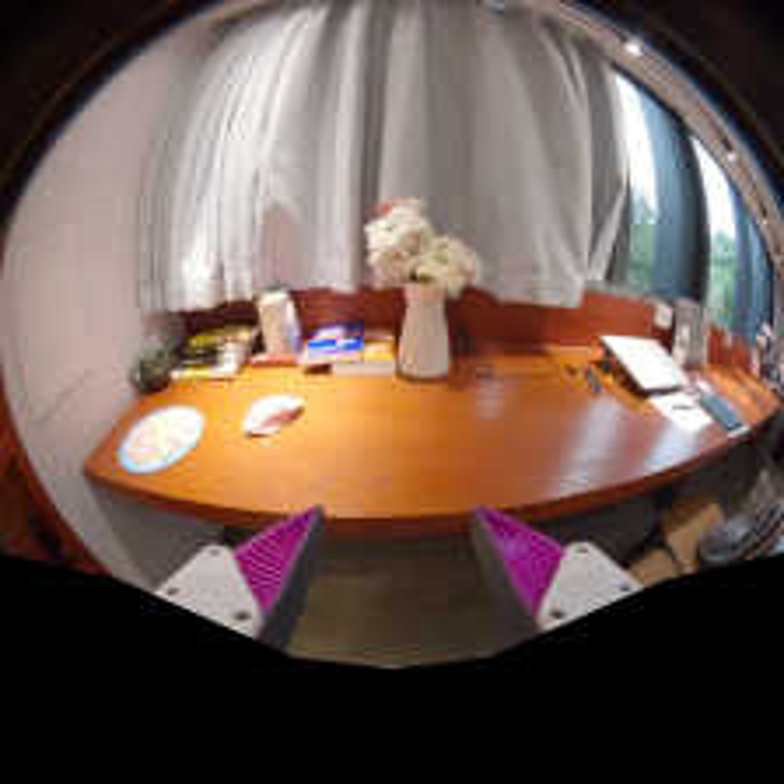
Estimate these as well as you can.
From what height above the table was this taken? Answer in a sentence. The camera is 328 mm above the table.
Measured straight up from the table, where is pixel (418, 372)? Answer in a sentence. Measured up from the table, pixel (418, 372) is at 18 mm.
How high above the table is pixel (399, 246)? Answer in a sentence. Measured up from the table, pixel (399, 246) is at 294 mm.
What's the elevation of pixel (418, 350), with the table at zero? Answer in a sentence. Relative to the table, the height of pixel (418, 350) is 66 mm.
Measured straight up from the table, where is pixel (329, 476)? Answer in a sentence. Relative to the table, the height of pixel (329, 476) is 0 mm.
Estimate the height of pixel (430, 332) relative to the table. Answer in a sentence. Relative to the table, the height of pixel (430, 332) is 106 mm.
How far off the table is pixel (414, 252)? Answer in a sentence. Relative to the table, the height of pixel (414, 252) is 282 mm.
